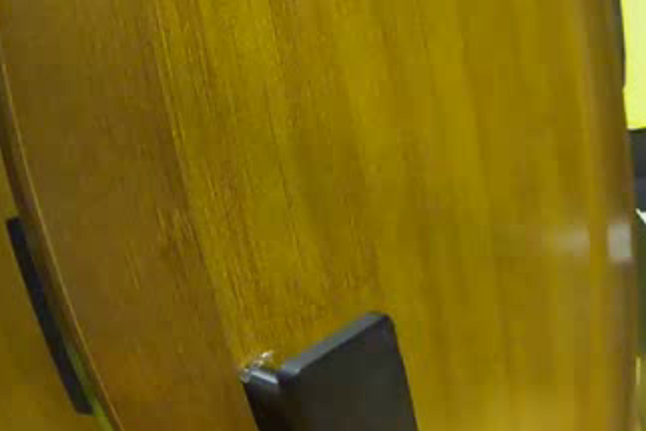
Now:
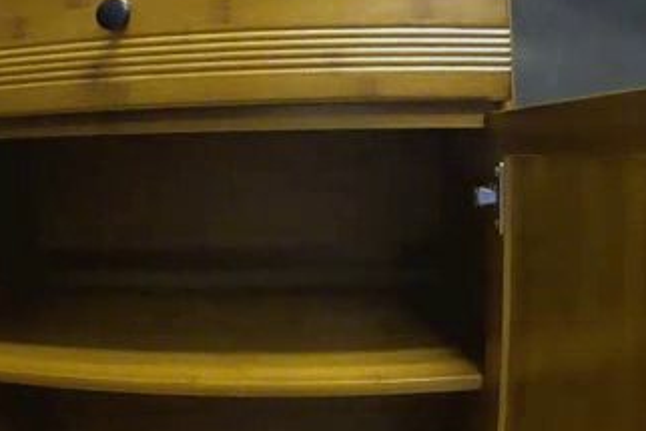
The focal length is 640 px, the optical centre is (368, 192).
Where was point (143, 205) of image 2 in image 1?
hidden
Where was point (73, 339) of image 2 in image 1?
hidden
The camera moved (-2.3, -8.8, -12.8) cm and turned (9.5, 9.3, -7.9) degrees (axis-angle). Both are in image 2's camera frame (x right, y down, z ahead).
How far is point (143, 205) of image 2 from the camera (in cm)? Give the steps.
In image 1: hidden, so can't triangulate
Depth ≈ 83.2 cm
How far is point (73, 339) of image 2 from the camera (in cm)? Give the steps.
In image 1: hidden, so can't triangulate
Depth ≈ 54.3 cm
